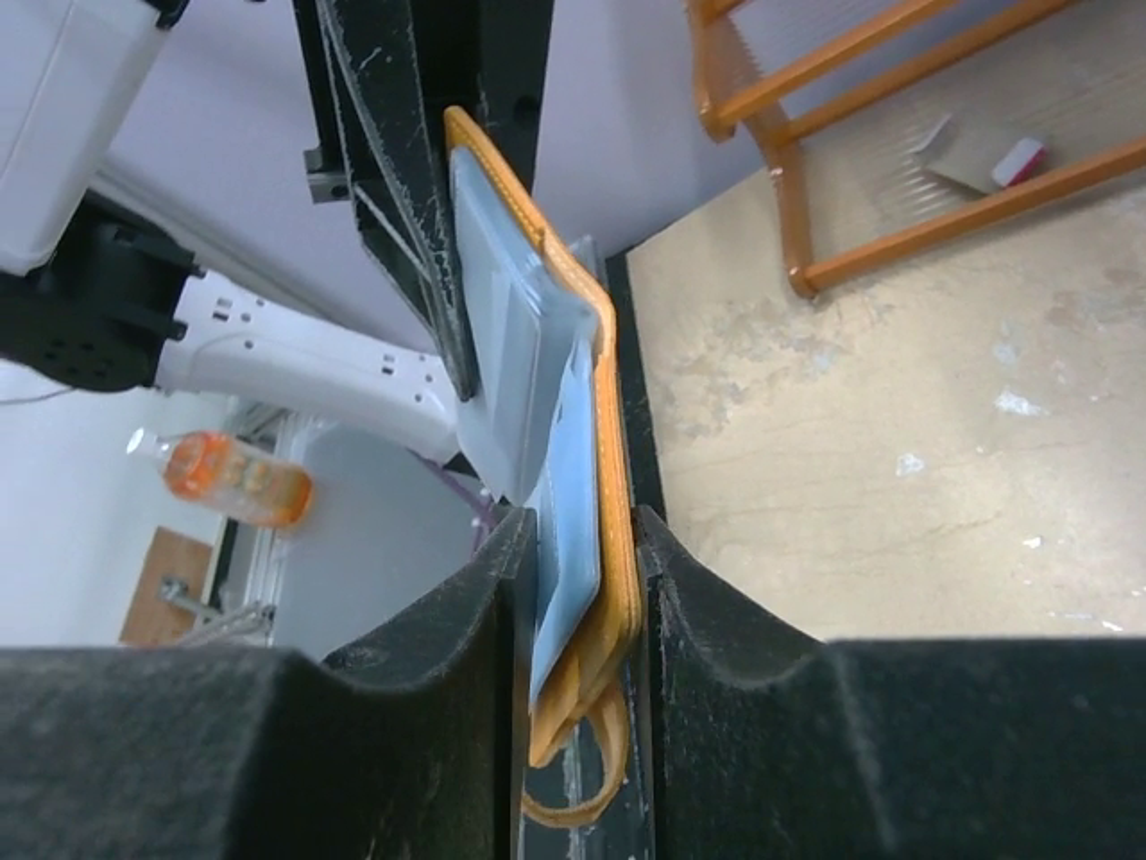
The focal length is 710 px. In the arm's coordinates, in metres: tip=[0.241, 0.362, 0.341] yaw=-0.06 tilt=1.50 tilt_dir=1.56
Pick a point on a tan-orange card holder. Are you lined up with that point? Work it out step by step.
Tan-orange card holder: at (582, 688)
Where the gripper would land, going straight down: (961, 742)
Gap right in the image ≈ 0.001 m
Gap up in the image ≈ -0.037 m, after correcting for the viewing angle (in raw pixels, the point is above the landing spot)
Image right, in the arm's axes = (cos(yaw), sin(yaw)) = (cos(-0.06), sin(-0.06)) = (0.998, -0.060)
Image up, in the arm's axes = (-sin(yaw), cos(yaw)) = (0.060, 0.998)
Move = gap right * image right + gap up * image up = 0.001 * (0.998, -0.060) + (-0.037) * (0.060, 0.998) = (-0.001, -0.037) m
New position = tip + move = (0.241, 0.362) + (-0.001, -0.037) = (0.240, 0.325) m
Length of the move = sqrt((-0.001)^2 + (-0.037)^2) = 0.037 m
Lined up (within 0.02 m)? 0.037 >= 0.02, so no
